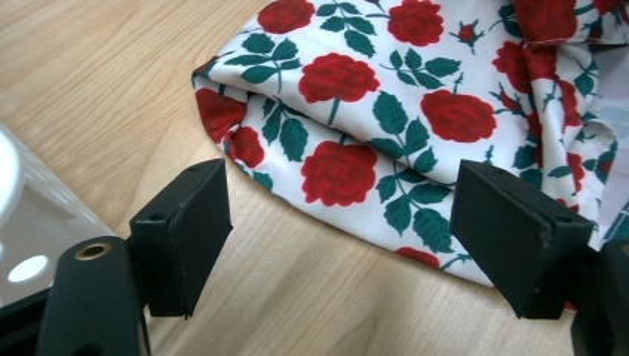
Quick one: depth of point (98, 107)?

approx. 17.4 cm

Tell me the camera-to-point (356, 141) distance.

approx. 14.7 cm

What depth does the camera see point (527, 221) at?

approx. 6.7 cm

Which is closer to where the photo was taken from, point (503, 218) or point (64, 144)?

point (503, 218)

